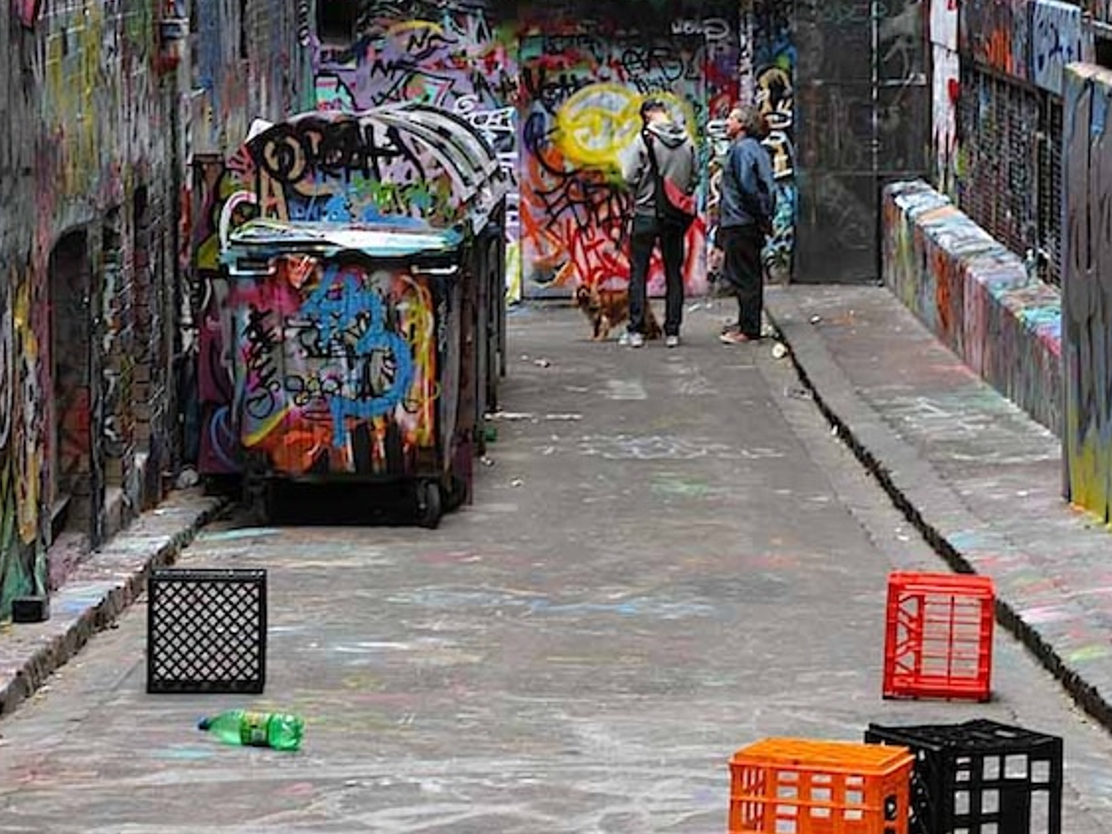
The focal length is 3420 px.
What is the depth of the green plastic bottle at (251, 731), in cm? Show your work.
Endpoints: (198, 722), (304, 734)
Physical size ≈ 37.8 cm
Apparent size = √((304 - 198)² + (734 - 722)²) = 107 px
Distance from the camera = focal length × physical size / apparent size = 3420 × 37.8 / 107 = 1208.2 cm
